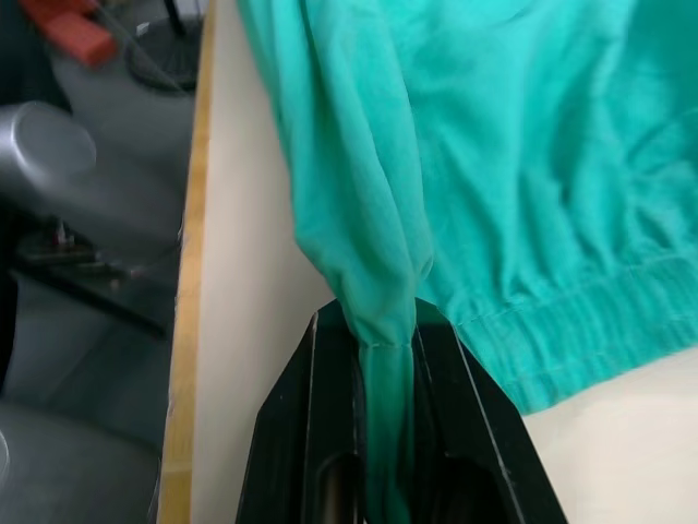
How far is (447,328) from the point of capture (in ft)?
0.239

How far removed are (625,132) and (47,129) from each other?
37.5 centimetres

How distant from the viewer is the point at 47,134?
0.324 m

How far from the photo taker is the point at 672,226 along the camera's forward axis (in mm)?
113

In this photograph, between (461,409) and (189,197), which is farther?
(189,197)

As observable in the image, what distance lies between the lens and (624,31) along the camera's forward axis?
0.141 m

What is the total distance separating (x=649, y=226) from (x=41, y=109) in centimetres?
39.5

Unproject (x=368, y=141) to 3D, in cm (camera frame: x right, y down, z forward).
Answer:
(0.4, -2.2, 8.4)

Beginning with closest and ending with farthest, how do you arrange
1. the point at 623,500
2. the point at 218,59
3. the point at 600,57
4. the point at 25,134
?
the point at 623,500
the point at 600,57
the point at 218,59
the point at 25,134

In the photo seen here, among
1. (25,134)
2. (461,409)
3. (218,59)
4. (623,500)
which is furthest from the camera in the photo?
(25,134)

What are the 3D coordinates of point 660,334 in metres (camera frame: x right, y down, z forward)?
(0.076, 0.019, 0.103)

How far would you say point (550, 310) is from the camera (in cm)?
10.5

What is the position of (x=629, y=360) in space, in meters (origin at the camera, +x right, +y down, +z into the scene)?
(0.068, 0.025, 0.102)

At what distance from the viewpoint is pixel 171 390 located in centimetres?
13.6

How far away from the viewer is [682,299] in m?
0.106

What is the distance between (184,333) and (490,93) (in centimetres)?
12.2

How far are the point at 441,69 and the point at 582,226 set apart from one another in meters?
0.060

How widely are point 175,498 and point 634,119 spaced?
176 millimetres

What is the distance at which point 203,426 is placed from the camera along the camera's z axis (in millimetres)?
128

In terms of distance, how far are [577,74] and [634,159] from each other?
33 mm

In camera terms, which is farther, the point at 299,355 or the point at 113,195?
the point at 113,195

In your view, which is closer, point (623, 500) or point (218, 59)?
point (623, 500)

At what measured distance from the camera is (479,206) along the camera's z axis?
0.371 ft
